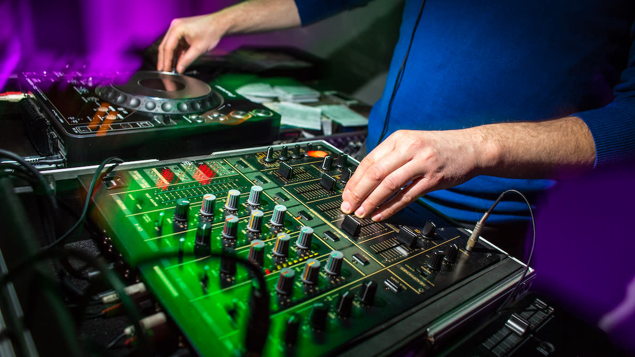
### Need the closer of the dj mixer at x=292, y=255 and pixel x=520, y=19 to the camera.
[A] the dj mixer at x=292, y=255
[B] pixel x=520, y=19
A

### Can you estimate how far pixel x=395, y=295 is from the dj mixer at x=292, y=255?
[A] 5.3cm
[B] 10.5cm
B

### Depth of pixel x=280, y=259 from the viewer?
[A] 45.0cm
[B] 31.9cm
A

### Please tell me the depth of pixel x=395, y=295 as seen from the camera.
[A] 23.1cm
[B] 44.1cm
B

